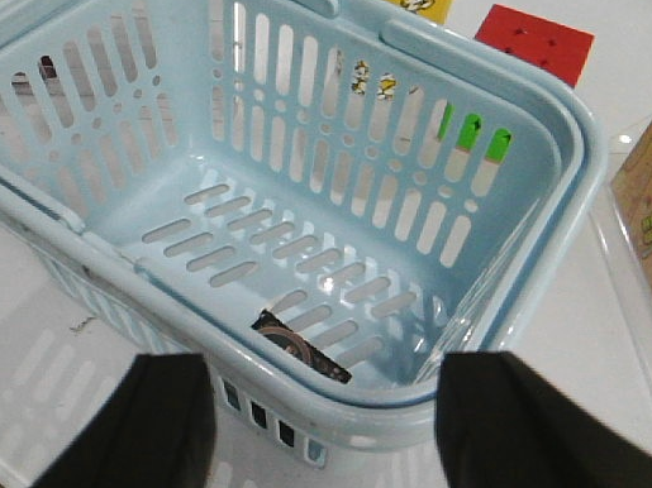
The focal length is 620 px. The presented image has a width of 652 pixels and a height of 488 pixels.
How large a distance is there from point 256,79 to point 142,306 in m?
0.24

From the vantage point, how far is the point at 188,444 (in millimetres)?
92

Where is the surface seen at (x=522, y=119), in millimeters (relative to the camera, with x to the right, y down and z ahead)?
(107, -68, 343)

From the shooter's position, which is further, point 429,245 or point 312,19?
point 429,245

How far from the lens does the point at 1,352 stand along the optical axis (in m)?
0.42

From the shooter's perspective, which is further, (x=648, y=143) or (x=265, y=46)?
(x=648, y=143)

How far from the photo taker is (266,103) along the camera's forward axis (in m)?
0.45

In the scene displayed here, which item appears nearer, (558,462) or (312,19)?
(558,462)

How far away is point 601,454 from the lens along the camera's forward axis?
8.0 centimetres

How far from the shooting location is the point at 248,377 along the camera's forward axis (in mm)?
228

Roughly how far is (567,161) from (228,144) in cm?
27.8

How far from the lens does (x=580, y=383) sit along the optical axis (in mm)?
442

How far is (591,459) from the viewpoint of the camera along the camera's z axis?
0.08 m

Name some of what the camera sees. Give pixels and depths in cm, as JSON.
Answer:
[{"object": "red cube", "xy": [534, 38], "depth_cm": 51.7}]

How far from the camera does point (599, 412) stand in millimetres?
431

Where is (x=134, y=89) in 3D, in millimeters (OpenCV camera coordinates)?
(-133, -108, 431)

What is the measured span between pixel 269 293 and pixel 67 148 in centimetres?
16.8

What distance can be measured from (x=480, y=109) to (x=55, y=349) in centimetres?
31.6
